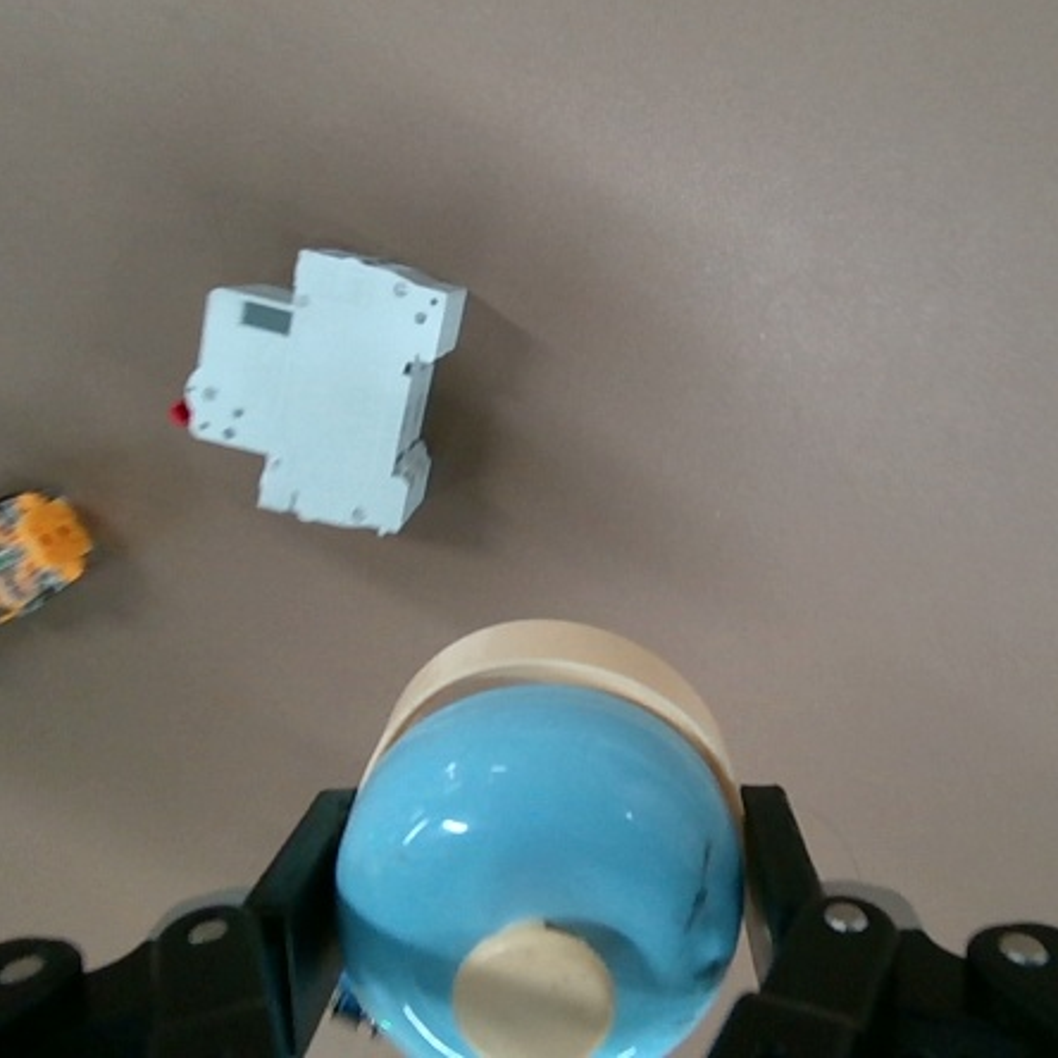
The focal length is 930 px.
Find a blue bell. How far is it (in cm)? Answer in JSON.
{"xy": [539, 856], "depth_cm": 11.6}
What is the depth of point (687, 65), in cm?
27.4
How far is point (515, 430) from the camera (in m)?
0.30
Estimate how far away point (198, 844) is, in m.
0.34
